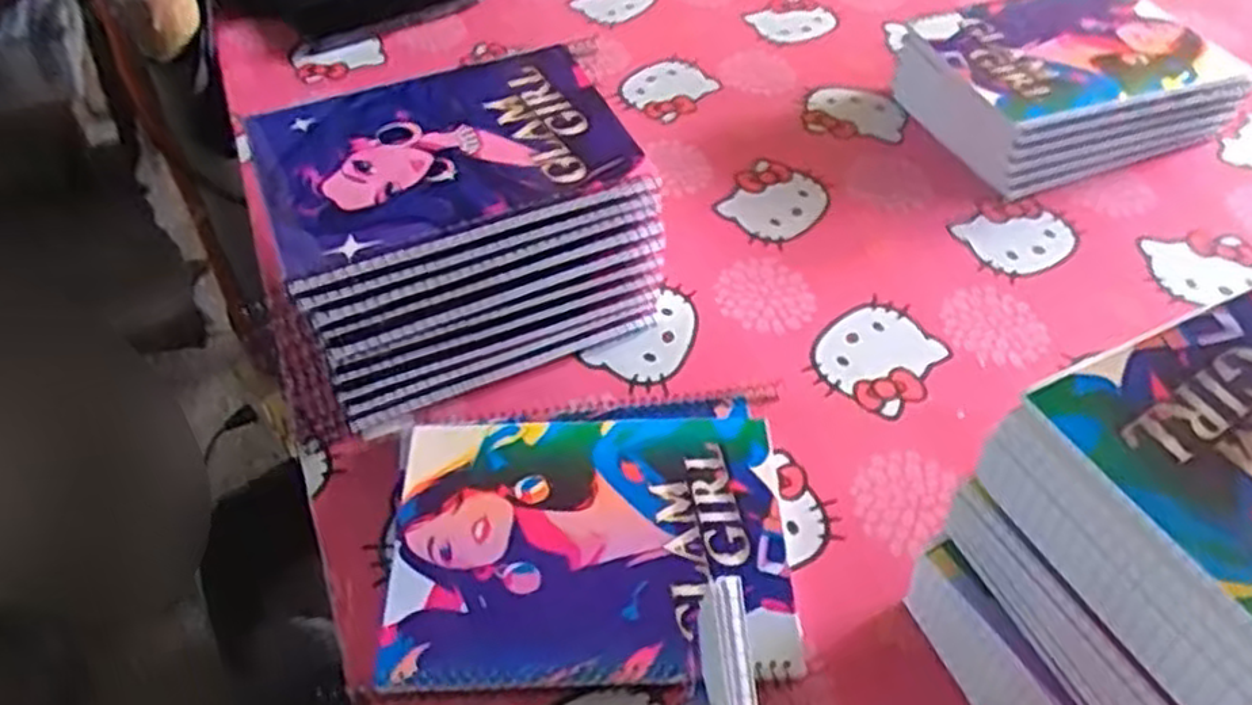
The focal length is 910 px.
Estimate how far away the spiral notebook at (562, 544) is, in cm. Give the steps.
Edge pixels: (389, 563), (787, 541)
Real size ~ 20.7 cm
Size in pixels = sqrt((787 - 389)**2 + (563 - 541)**2) = 399 px
Distance = focal length * real size / size in pixels = 910 * 20.7 / 399 = 47.2 cm
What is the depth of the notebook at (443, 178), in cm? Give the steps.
Edge pixels: (265, 204), (606, 103)
Real size ~ 19.8 cm
Size in pixels = sqrt((606 - 265)**2 + (204 - 103)**2) = 356 px
Distance = focal length * real size / size in pixels = 910 * 19.8 / 356 = 50.6 cm
